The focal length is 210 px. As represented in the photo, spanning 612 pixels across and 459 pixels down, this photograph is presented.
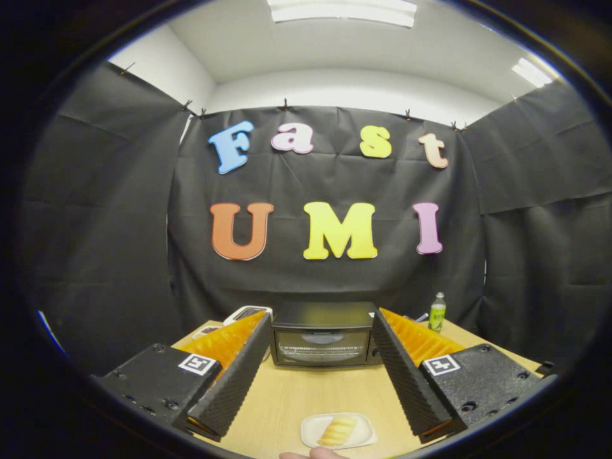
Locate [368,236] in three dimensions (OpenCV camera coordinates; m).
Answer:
(0.290, 0.034, 0.935)

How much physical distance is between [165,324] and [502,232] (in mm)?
1794

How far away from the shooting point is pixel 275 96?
118.1 centimetres

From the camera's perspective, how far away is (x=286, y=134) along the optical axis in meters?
1.060

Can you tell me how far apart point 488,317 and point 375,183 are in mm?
1077

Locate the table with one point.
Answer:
[294, 395]

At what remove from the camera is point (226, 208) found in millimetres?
971

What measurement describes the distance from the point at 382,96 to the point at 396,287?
148.2cm

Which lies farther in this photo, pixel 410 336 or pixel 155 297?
pixel 155 297

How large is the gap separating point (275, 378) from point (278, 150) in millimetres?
1137

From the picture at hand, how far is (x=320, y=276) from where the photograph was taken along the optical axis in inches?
34.50

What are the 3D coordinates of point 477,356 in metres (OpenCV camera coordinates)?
(0.072, 0.062, 0.048)

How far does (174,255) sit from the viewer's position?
91.7 centimetres

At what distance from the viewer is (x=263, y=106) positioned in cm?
111.3

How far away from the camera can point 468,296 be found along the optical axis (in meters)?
0.808

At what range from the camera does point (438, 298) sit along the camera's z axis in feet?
1.975

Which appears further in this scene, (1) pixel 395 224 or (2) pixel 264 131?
(2) pixel 264 131

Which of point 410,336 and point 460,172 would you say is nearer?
point 410,336
